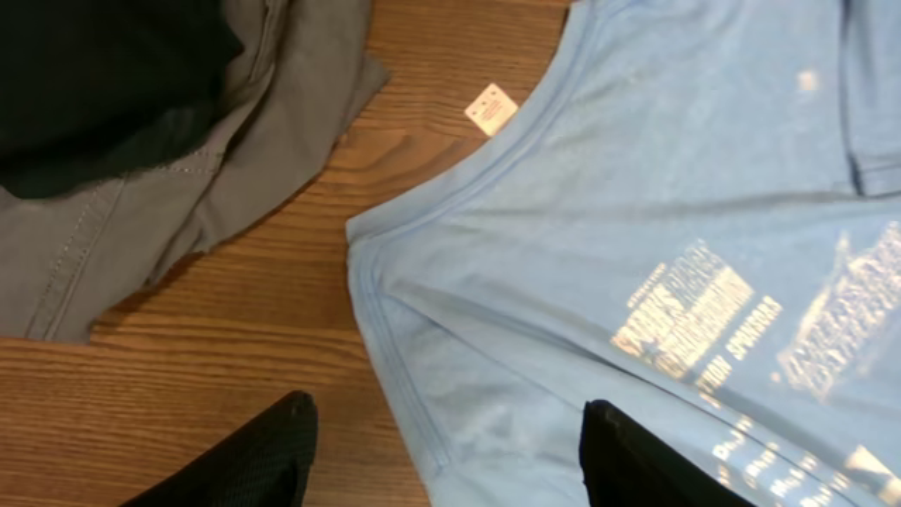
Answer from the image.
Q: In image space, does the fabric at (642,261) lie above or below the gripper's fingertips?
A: Above
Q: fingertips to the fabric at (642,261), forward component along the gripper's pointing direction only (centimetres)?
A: 18.3 centimetres
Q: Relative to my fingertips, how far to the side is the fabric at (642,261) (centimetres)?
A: 11.9 centimetres right
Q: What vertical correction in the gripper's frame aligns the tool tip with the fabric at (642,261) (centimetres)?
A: 5.6 centimetres down
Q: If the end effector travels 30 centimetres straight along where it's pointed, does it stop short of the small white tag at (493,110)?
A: No
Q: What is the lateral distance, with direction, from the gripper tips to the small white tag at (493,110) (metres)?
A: 0.026 metres right
